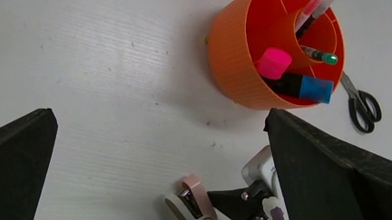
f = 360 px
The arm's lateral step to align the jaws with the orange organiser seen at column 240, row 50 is 73 millimetres right.
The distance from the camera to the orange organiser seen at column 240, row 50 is 361 millimetres.
